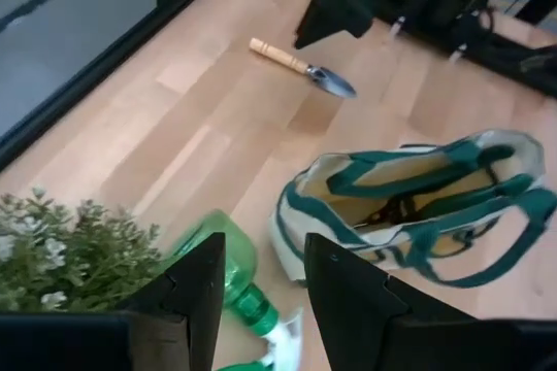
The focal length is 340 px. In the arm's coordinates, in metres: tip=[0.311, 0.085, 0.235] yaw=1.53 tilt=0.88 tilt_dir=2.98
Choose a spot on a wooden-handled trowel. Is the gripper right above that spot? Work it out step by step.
Wooden-handled trowel: pixel (327, 80)
Spot straight below the gripper: (207, 335)
Error right in the image ≈ 0.162 m
Error up in the image ≈ 0.351 m
Image right, in the arm's axes = (cos(yaw), sin(yaw)) = (cos(1.53), sin(1.53)) = (0.041, 0.999)
Image up, in the arm's axes = (-sin(yaw), cos(yaw)) = (-0.999, 0.041)
Move = error right × image right + error up × image up = 0.162 × (0.041, 0.999) + 0.351 × (-0.999, 0.041) = (-0.344, 0.176) m
New position = tip + move = (0.311, 0.085) + (-0.344, 0.176) = (-0.033, 0.261) m
Distance to move = √((-0.344)² + 0.176²) = 0.386 m
Lined up (within 0.02 m)? 0.386 ≥ 0.02, so no
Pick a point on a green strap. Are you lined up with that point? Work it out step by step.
Green strap: pixel (537, 201)
Spot straight below the gripper: (207, 335)
Error right in the image ≈ 0.230 m
Error up in the image ≈ 0.077 m
Image right, in the arm's axes = (cos(yaw), sin(yaw)) = (cos(1.53), sin(1.53)) = (0.041, 0.999)
Image up, in the arm's axes = (-sin(yaw), cos(yaw)) = (-0.999, 0.041)
Move = error right × image right + error up × image up = 0.230 × (0.041, 0.999) + 0.077 × (-0.999, 0.041) = (-0.067, 0.233) m
New position = tip + move = (0.311, 0.085) + (-0.067, 0.233) = (0.244, 0.318) m
Distance to move = √((-0.067)² + 0.233²) = 0.242 m
Lined up (within 0.02 m)? 0.242 ≥ 0.02, so no
